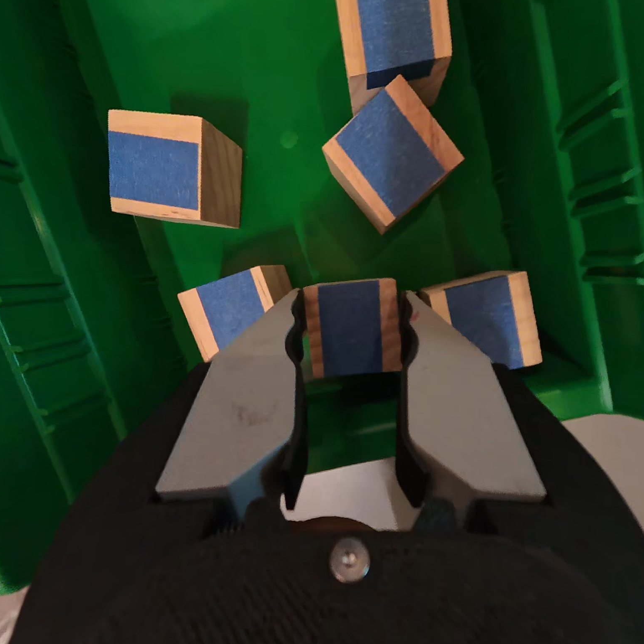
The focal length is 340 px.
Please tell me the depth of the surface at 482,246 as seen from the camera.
I'd say 16.1 centimeters.
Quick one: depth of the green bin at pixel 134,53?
Depth: 17.6 centimeters.
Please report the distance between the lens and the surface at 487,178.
15.6 centimeters or so.
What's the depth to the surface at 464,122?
Close to 15.4 centimeters.
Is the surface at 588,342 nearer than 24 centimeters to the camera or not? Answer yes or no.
yes
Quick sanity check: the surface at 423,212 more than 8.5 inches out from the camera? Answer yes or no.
no
